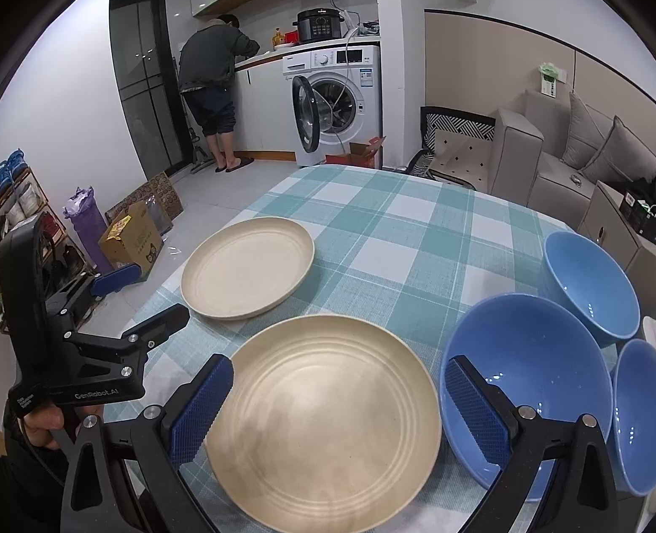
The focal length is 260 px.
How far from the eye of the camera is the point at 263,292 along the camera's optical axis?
32.3 centimetres

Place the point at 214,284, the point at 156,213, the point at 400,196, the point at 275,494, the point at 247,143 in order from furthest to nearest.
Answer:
the point at 247,143, the point at 156,213, the point at 400,196, the point at 214,284, the point at 275,494

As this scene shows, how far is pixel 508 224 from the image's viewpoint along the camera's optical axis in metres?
0.383

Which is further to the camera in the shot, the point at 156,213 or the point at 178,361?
the point at 156,213

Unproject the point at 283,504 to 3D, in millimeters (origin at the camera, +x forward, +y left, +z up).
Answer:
(138, 39, -187)

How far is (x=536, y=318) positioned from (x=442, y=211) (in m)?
0.293

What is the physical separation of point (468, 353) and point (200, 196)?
1950 millimetres

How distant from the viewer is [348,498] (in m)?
0.139

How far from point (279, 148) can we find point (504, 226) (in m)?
1.854

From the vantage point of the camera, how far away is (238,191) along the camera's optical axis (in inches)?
64.61

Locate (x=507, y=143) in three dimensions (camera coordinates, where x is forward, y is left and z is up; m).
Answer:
(0.793, -0.733, 0.531)

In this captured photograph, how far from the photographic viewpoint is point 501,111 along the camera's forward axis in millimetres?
1067

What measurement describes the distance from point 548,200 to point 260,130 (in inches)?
78.36

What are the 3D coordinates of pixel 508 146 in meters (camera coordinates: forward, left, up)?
(0.800, -0.741, 0.521)

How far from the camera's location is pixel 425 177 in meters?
1.469

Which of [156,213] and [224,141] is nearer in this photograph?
[156,213]

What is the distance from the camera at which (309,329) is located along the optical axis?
245 millimetres

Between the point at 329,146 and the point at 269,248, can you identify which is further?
the point at 329,146

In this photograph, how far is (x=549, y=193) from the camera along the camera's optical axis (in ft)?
2.563

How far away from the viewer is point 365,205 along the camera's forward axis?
45.4 cm

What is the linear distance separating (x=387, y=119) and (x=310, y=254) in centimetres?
128.4

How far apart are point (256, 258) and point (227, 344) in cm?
13.9

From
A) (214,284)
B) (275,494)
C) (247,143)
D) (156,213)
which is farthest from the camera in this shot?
(247,143)
